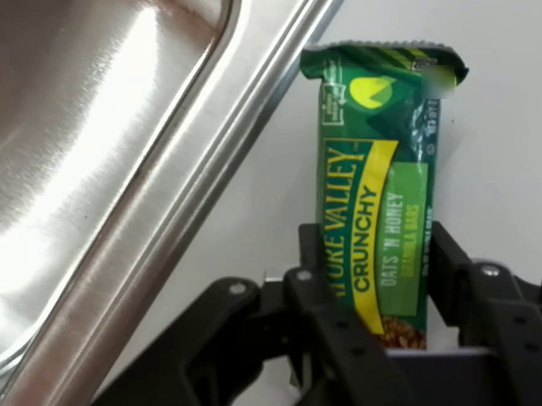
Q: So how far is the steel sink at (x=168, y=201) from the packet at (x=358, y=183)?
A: around 8.4 centimetres
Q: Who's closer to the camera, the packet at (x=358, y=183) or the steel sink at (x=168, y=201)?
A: the packet
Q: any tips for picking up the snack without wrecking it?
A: grip it gently across its sides, since squeezing too hard could crumble the crunchy bars inside.
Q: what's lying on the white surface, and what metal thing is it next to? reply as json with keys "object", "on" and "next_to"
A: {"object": "granola bar packet", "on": "white surface", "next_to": "shiny metal basin or tray"}
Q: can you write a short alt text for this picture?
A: a black gripper reaches around a green nature valley granola bar on a white surface beside a shiny metal basin.
